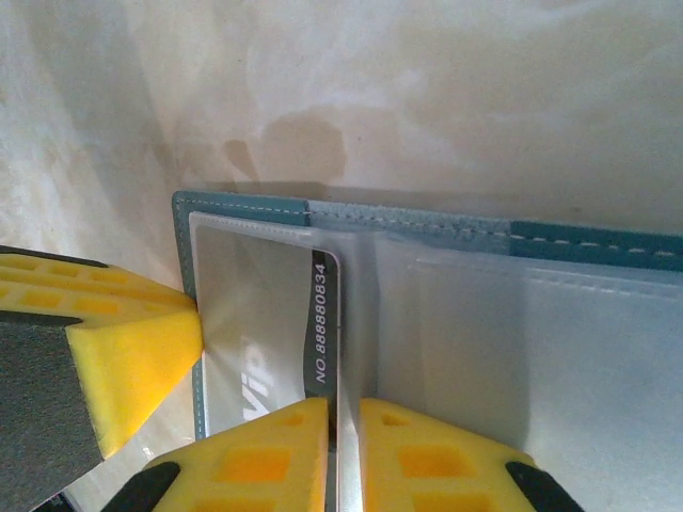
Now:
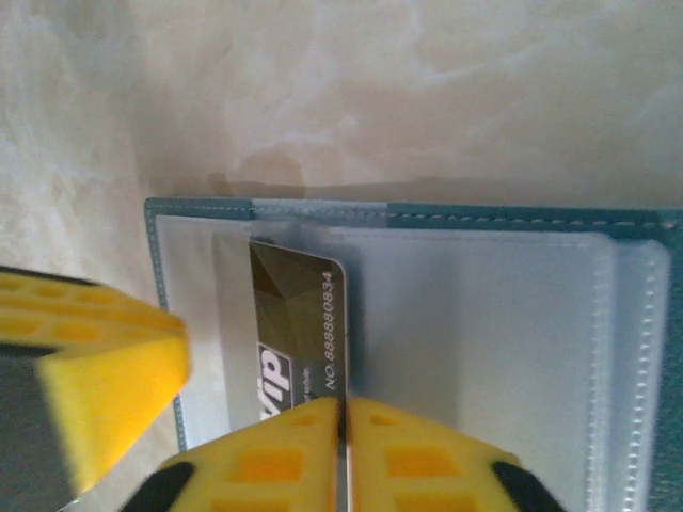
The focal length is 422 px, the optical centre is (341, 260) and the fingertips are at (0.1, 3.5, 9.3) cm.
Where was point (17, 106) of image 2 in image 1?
[4, 57]
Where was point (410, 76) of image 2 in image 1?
[503, 15]
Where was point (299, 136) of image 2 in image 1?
[342, 95]
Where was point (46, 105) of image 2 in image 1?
[35, 57]
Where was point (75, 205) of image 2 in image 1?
[69, 173]
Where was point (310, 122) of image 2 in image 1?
[357, 77]
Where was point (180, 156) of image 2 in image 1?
[191, 119]
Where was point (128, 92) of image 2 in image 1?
[130, 42]
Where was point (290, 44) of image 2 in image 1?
out of view
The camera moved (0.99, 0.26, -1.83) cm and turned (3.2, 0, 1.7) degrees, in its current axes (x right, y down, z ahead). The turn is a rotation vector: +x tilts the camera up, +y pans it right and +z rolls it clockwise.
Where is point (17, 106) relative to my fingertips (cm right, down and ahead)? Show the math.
Match in image 1: (4, 57)
Lens distortion: small, but the parallax is too slight for a reliable depth
Depth by eye ≈ 21.7 cm
Right of the camera ≈ -16.9 cm
Down from the camera ≈ -8.1 cm
From the fingertips = (right, down, depth) - fingertips = (-16.9, -8.1, 21.7) - (0.1, 3.5, 9.3) = (-17.0, -11.6, 12.4) cm
Between the fingers? no
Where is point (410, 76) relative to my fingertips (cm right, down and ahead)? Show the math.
Match in image 1: (503, 15)
Lens distortion: small
Corrected for the turn = (503, 15) rotated by (-3.2, 0, -1.7) degrees = (491, 41)
Shift in x = 491 - 410 = 81 px
Pixels from centre = 491 - 341 = 150 px
Depth = (focal length * move right - pixels from centre * move ahead) / shift = (422 * 0.99 - 150 * (-1.83)) / 81 = (417.78 - (-274.5)) / 81 = 692.28 / 81 = 8.5 cm
Right of the camera = (x - centre x) * depth / focal length = (410 - 341) * 8.5 / 422 = 1.4 cm
Down from the camera = (y - centre y) * depth / focal length = (76 - 260) * 8.5 / 422 = -3.7 cm
From the fingertips = (right, down, depth) - fingertips = (1.4, -3.7, 8.5) - (0.1, 3.5, 9.3) = (1.3, -7.2, -0.8) cm
Between the fingers? no
